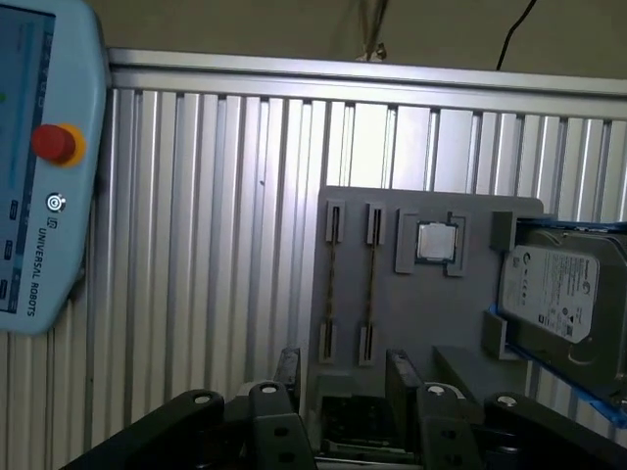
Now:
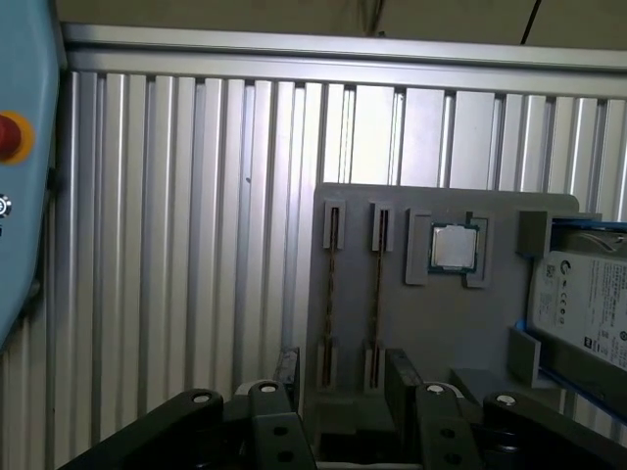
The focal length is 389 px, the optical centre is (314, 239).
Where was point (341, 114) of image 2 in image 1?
[342, 127]
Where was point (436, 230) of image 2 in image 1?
[421, 227]
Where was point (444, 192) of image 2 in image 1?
[429, 195]
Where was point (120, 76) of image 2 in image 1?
[154, 93]
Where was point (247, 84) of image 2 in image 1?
[262, 101]
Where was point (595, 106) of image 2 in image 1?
[558, 123]
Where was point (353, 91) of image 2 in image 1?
[352, 108]
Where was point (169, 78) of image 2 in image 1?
[196, 95]
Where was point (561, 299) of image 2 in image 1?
[523, 284]
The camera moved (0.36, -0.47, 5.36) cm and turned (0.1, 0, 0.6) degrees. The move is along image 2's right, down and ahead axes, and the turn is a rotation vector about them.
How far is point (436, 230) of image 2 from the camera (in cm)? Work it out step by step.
Match in image 1: (421, 227)
Lens distortion: small
With the camera's turn undone = (421, 227) rotated by (-0.1, 0, -0.6) degrees = (421, 227)
Shift in x = 421 - 436 = -15 px
Pixels from centre = 421 - 314 = 107 px
Depth = (focal length · move right - pixels from centre · move ahead) / shift = (389 · 0.36 - 107 · 5.36) / (-15) = (140.04 - 573.52) / (-15) = -433.48 / (-15) = 28.9 cm
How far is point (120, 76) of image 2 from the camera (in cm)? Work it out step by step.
Match in image 1: (154, 93)
Lens distortion: small
With the camera's turn undone = (154, 93) rotated by (-0.1, 0, -0.6) degrees = (153, 95)
Shift in x = 153 - 120 = 33 px
Pixels from centre = 153 - 314 = -161 px
Depth = (focal length · move right - pixels from centre · move ahead) / shift = (389 · 0.36 - (-161) · 5.36) / 33 = (140.04 - (-862.96)) / 33 = 1003 / 33 = 30.4 cm
